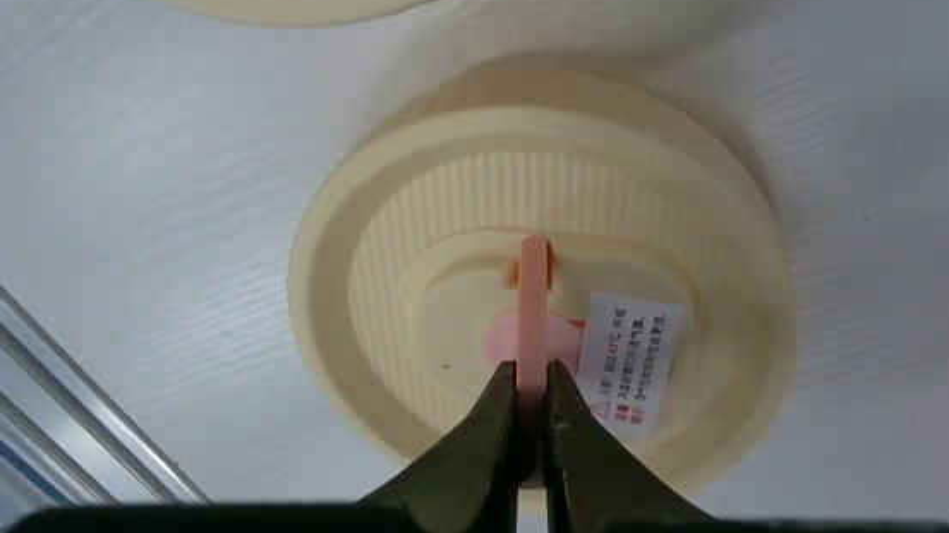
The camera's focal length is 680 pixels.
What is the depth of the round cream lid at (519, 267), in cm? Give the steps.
Physical size ≈ 11.1 cm
Edge pixels: (296, 243), (792, 298)
Size in pixels = √((792 - 296)² + (298 - 243)²) = 499 px
Depth = focal length · physical size / size in pixels = 680 · 11.1 / 499 = 15.1 cm
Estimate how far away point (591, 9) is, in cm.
14.2
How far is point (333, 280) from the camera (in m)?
0.157
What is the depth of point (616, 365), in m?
0.164
